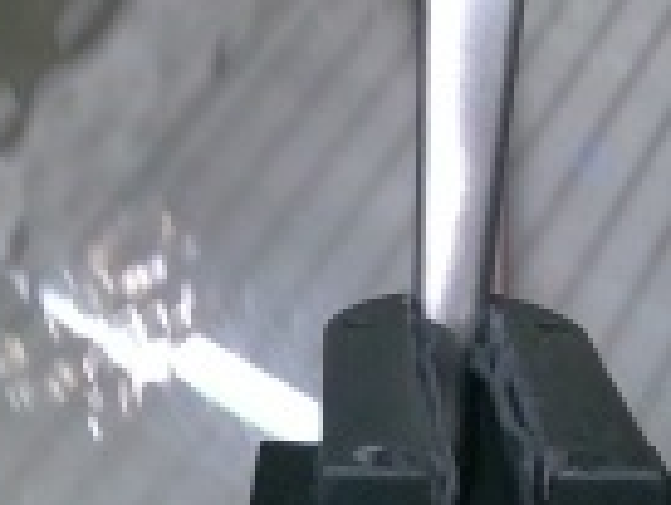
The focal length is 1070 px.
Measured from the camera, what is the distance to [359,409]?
0.083 metres

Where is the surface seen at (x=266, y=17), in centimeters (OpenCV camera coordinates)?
(-1.4, -4.7, 21.6)

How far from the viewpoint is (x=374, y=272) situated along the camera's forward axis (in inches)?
7.42

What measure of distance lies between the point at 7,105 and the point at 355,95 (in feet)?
0.242

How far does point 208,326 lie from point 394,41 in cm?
7.1

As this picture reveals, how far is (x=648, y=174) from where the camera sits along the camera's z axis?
7.85 inches

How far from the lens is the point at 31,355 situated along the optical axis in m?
0.181

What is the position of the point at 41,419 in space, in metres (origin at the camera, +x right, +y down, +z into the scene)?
(-0.049, 0.028, 0.175)

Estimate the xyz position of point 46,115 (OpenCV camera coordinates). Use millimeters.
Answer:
(-45, -21, 166)

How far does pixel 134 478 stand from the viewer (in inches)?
6.71

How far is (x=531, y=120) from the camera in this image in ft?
0.675

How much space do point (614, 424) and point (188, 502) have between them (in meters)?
0.102

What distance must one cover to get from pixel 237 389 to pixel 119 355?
21mm

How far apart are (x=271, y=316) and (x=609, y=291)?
0.195ft

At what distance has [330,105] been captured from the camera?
20.6 cm

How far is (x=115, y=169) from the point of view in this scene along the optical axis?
19.1 cm

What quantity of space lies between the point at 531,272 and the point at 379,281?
27 millimetres

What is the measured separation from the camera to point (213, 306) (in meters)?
0.185
